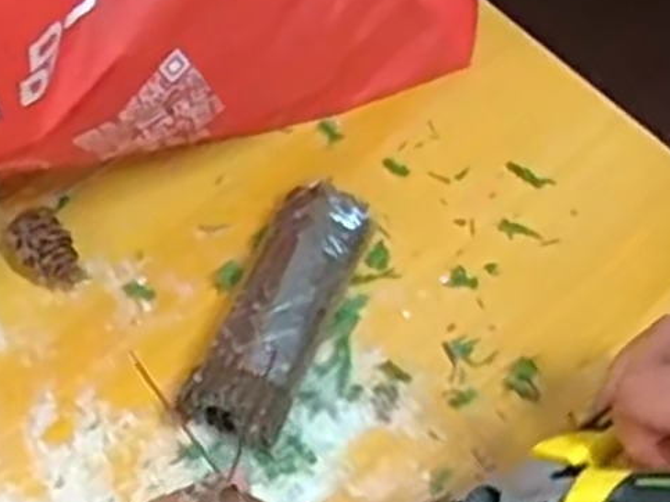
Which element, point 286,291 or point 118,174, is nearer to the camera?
point 286,291

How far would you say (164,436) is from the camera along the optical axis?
40.2 cm

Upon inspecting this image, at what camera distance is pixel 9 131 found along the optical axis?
318mm

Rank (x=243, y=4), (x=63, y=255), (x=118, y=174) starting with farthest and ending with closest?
(x=118, y=174) → (x=63, y=255) → (x=243, y=4)

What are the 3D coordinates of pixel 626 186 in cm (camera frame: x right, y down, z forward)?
(13.0, -2.9, 46.4)

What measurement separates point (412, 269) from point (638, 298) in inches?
3.82

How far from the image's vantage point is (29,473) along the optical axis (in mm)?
395

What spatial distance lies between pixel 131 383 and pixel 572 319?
7.10 inches

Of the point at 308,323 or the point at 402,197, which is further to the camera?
the point at 402,197

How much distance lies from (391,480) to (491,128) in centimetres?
17.3

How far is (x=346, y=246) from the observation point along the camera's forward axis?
422mm

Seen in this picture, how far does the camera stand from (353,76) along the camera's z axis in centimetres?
44.9

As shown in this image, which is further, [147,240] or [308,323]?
[147,240]

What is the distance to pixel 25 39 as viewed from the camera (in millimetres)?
294

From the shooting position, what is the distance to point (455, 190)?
1.513ft

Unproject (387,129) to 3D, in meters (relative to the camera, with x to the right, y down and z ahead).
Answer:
(0.024, -0.055, 0.474)

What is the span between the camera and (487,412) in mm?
411

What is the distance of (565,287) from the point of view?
17.36 inches

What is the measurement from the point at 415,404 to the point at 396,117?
13.9 cm

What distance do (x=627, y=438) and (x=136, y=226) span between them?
0.744 feet

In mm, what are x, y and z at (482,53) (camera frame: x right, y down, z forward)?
(70, -94, 497)

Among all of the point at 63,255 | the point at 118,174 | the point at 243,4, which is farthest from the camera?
the point at 118,174

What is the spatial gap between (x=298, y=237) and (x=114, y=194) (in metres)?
0.093
